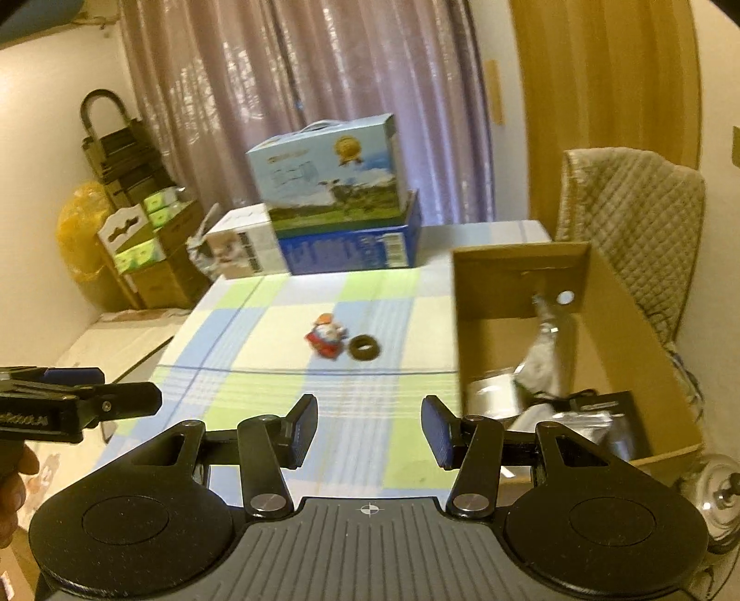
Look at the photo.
Which is nearer to us in this shot, point (294, 234) or point (128, 180)?
point (294, 234)
I'm trying to tell which is farther from the camera, point (487, 400) or point (124, 119).
point (124, 119)
Which of point (218, 103) and point (439, 482) is at the front, depth-wise?
point (439, 482)
Quick check: how far is point (487, 400) from point (439, 482)? In m, please. Digits only.
0.11
What's the 3D distance point (124, 119) to point (128, 180)? In m, please. Digits only.
0.45
Please estimate how far point (476, 178) lies from point (294, 234). In m, please. Digits only.
1.08
I want to know how far point (476, 178) is from the camera. In m, please. Digits only.
1.42
